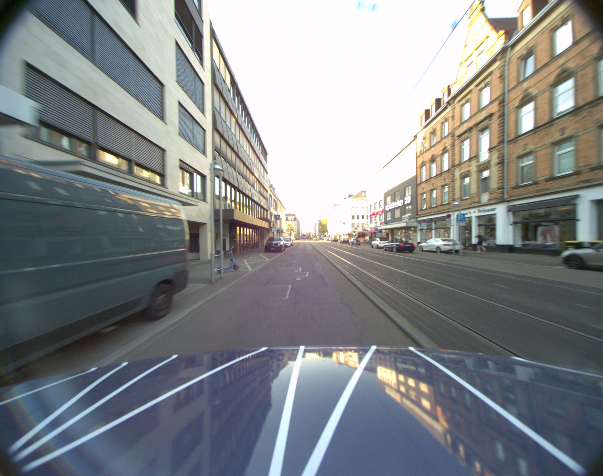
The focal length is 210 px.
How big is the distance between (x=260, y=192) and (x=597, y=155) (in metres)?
31.1

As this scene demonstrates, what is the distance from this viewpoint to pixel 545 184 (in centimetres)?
1436

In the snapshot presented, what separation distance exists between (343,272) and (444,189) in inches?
910

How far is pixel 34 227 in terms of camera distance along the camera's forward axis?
7.25 ft

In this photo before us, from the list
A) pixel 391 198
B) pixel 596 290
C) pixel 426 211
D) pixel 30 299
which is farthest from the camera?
pixel 391 198

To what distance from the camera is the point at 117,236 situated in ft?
10.5

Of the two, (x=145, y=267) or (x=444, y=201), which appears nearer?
(x=145, y=267)

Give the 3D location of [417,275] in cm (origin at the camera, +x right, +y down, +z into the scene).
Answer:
(447, 138, 828)

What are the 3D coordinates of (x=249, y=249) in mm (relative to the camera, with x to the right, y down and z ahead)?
(-6540, 1089, 26190)

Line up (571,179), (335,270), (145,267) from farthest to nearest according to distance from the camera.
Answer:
(571,179)
(335,270)
(145,267)

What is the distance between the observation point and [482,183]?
19661mm

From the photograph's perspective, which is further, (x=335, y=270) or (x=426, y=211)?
(x=426, y=211)

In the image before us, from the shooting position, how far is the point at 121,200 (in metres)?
3.38

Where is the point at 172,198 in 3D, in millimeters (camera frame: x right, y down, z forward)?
(-5216, -1681, 8509)

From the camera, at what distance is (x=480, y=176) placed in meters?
19.6

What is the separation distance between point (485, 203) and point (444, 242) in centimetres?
484

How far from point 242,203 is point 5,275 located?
876 inches

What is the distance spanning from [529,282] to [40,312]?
11.2m

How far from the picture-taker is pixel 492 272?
8643mm

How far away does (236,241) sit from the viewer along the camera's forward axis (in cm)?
2095

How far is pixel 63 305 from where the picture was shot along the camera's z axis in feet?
8.11

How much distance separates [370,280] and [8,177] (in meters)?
7.77

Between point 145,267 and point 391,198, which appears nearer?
point 145,267
